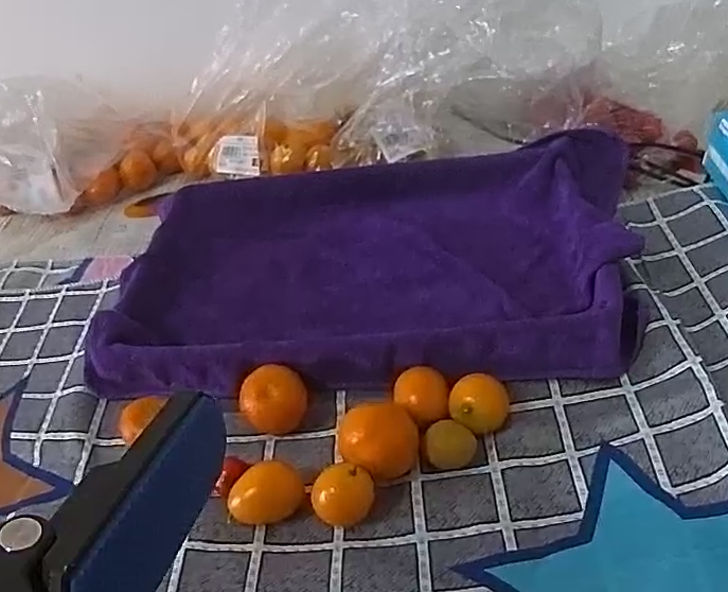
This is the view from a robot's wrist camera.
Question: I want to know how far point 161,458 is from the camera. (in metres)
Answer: 0.097 m

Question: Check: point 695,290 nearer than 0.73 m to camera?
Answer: Yes

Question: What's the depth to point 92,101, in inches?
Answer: 22.8 in

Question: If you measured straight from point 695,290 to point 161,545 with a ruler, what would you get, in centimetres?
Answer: 40.1 cm

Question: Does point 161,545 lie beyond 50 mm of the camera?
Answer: Yes

